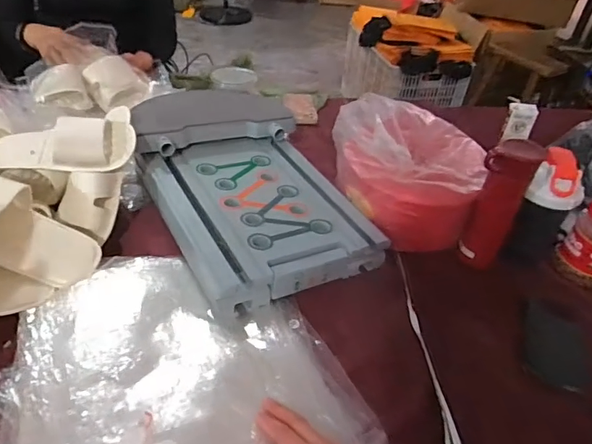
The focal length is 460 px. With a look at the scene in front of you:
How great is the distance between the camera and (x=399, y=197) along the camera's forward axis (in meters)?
0.794

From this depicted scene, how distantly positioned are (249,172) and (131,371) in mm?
454

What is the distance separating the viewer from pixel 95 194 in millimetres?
761

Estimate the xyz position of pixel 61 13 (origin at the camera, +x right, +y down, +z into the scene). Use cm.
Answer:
(-66.8, -59.4, 134.3)

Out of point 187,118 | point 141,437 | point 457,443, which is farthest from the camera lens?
point 187,118

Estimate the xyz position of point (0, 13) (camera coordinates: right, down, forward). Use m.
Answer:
(-0.829, -0.583, 1.319)

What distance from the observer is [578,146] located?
1.093 metres

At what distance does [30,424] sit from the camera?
482 mm

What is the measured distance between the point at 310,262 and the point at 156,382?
284 millimetres

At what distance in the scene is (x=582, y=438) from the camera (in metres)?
0.691

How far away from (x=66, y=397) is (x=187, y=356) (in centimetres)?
13.8

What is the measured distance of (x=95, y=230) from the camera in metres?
0.758

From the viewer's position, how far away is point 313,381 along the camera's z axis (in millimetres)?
576

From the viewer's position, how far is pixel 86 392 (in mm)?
510

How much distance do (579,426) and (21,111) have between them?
116.4cm

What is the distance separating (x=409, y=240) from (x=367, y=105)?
26.1cm

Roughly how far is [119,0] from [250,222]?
1.000m

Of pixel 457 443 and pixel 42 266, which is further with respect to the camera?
pixel 42 266

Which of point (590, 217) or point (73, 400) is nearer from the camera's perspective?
point (73, 400)

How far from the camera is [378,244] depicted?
761 millimetres

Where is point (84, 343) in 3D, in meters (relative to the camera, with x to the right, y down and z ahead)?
(-0.261, 0.150, 0.559)

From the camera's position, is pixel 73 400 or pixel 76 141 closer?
pixel 73 400

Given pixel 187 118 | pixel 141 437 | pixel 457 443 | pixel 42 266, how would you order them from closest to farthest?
pixel 141 437, pixel 457 443, pixel 42 266, pixel 187 118
